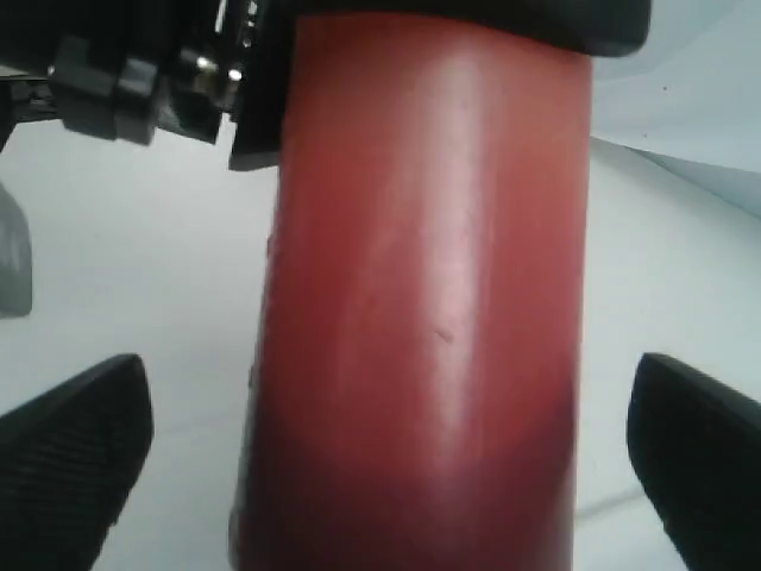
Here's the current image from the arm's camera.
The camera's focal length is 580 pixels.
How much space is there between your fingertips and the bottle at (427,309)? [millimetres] about 41mm
